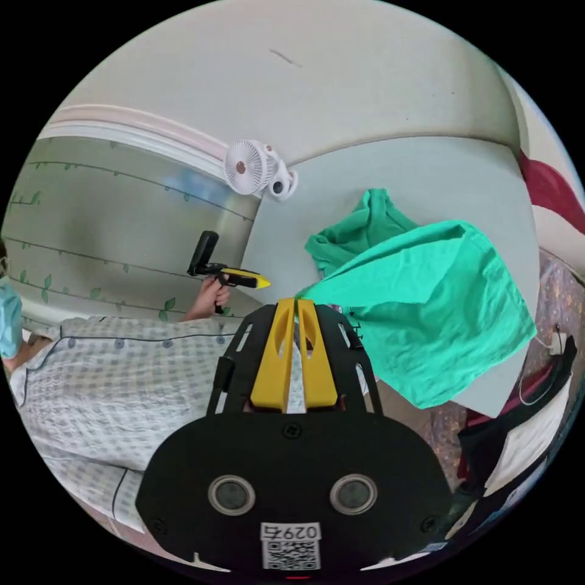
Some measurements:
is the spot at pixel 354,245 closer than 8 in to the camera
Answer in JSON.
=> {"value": false}
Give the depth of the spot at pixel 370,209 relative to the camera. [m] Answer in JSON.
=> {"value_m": 0.267}
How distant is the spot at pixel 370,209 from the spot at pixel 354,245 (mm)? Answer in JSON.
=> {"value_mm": 74}
